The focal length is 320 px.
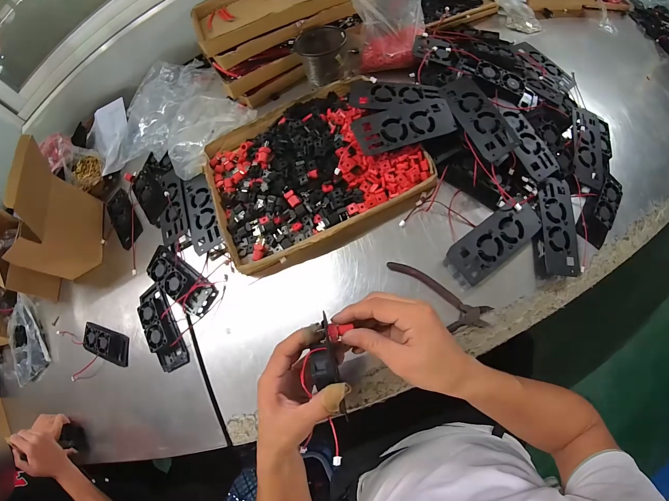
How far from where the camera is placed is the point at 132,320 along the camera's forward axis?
0.468 meters

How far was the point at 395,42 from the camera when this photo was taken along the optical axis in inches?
19.03

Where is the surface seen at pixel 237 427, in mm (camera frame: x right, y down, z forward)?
(-137, 250, 390)

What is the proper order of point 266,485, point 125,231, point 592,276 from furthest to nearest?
point 125,231, point 592,276, point 266,485

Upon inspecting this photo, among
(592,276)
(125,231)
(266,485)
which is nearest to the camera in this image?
(266,485)

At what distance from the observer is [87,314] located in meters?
0.492

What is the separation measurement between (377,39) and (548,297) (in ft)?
1.669

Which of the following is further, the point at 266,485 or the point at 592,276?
the point at 592,276

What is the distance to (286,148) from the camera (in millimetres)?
455

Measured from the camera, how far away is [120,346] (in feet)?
1.488

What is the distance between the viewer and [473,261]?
15.15 inches

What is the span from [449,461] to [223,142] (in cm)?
60.0

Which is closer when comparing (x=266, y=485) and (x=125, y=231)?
(x=266, y=485)

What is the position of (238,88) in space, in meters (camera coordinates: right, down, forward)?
(-0.170, -0.290, 0.502)

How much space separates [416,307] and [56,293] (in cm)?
76.7

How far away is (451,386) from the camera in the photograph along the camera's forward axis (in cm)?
25.8

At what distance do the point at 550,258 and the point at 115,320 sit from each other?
2.317 feet

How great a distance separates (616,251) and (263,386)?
52.9cm

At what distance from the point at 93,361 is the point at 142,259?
0.232 metres

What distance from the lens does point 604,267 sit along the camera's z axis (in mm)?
355

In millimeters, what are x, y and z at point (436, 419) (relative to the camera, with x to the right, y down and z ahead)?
(183, 300, 495)

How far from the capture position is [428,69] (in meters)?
0.486
